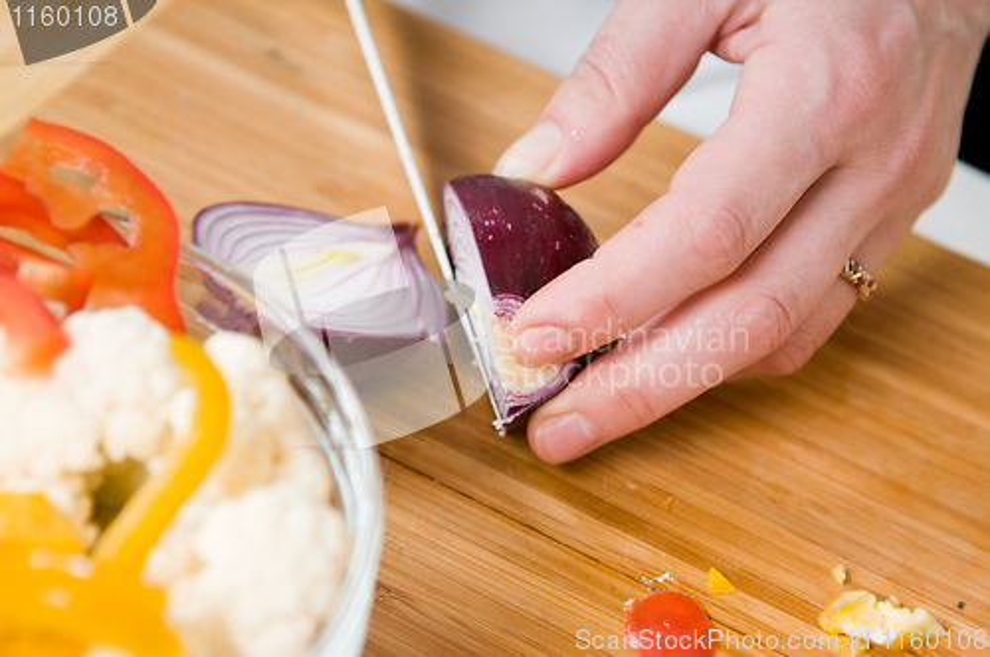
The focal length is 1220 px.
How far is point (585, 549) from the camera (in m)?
0.248
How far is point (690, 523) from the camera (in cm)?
25.4
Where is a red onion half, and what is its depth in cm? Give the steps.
Location: (331, 274)
Edge pixels: (198, 214), (448, 323)
Size in the image = √((448 - 198)² + (323 - 214)²) = 273 px
True size ≈ 6.2 cm
Depth = focal length × true size / size in the image = 1220 × 6.2 / 273 = 27.7 cm
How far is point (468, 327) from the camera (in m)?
0.273
